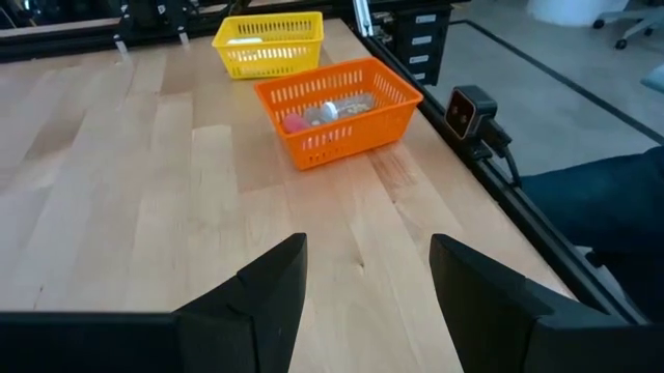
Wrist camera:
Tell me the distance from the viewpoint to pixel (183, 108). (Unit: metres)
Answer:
About 0.493 metres.
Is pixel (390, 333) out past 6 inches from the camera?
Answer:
Yes.
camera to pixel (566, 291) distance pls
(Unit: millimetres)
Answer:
About 268 millimetres.
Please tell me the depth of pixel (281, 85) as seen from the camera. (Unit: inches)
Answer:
About 15.4 inches.
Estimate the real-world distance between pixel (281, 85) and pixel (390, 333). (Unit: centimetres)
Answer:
About 28.7 centimetres.
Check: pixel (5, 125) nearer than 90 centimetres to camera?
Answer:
Yes.
